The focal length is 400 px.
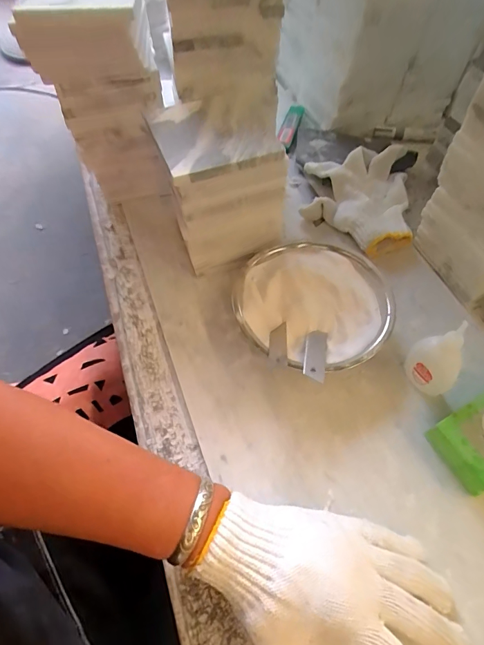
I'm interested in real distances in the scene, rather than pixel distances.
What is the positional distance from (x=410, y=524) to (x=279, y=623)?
12.9 cm

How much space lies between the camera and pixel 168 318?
419 mm

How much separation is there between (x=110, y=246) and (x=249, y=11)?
278 mm

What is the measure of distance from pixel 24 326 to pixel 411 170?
5.171ft

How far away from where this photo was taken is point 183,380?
0.383 meters

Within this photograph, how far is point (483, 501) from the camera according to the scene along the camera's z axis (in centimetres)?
32.0

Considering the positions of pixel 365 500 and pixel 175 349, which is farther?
pixel 175 349

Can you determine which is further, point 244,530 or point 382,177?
point 382,177

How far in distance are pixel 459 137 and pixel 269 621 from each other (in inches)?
15.91

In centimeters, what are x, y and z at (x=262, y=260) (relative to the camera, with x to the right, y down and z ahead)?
(2.1, -6.5, 41.5)

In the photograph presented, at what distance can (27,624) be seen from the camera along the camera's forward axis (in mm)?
303

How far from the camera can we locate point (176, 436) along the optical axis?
361 mm

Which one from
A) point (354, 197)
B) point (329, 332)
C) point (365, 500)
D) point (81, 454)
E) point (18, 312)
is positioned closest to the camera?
point (81, 454)

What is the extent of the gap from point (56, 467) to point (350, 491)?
22.4cm

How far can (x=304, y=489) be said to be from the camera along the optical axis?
0.327 meters

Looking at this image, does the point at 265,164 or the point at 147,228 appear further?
the point at 147,228

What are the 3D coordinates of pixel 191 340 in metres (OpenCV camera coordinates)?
(-0.051, 0.018, 0.401)

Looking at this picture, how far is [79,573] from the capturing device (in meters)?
0.385

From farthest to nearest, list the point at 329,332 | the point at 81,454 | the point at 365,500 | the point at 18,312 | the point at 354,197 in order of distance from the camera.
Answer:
the point at 18,312 → the point at 354,197 → the point at 329,332 → the point at 365,500 → the point at 81,454

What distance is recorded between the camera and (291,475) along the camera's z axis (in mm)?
334

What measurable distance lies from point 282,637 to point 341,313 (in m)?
0.257

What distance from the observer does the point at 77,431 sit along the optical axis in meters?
0.253

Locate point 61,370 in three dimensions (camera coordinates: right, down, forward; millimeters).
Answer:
(-222, 59, 494)
